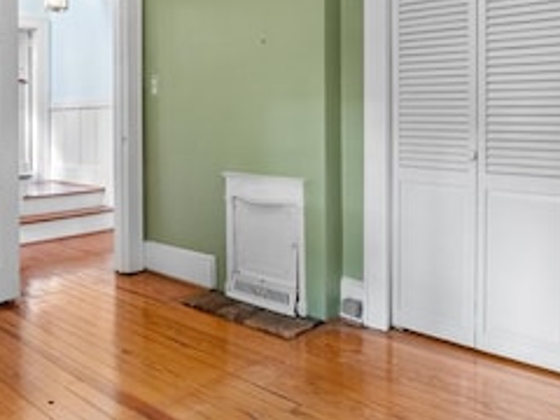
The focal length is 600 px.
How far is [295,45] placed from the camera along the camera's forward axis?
345 cm

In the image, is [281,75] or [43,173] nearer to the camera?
[281,75]

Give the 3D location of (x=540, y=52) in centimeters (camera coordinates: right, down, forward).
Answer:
(121, -76, 277)

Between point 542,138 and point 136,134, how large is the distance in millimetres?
2872

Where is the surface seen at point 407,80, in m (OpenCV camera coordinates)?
(0.69, -0.73, 3.22)

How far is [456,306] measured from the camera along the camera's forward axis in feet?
10.7

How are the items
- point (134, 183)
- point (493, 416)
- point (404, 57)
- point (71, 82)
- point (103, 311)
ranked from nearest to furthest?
point (493, 416) < point (404, 57) < point (103, 311) < point (134, 183) < point (71, 82)

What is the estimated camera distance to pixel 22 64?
6.95 metres

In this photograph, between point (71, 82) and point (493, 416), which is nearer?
point (493, 416)

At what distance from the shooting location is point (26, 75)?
22.8ft

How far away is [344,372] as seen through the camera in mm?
2998

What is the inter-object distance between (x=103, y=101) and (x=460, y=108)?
455cm

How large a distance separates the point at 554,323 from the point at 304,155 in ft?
4.91

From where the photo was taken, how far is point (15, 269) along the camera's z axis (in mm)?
3875

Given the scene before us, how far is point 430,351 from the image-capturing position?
3.24m

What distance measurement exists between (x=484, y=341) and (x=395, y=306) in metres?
0.49

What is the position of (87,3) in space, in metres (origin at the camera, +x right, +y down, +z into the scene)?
(-2.25, -2.41, 6.48)

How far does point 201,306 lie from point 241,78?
1.46m

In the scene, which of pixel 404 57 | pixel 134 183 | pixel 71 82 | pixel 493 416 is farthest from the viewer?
pixel 71 82

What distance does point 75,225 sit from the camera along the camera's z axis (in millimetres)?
5858

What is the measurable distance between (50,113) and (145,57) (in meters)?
3.24

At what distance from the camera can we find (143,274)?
4.57 meters

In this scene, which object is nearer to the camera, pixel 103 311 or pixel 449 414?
pixel 449 414
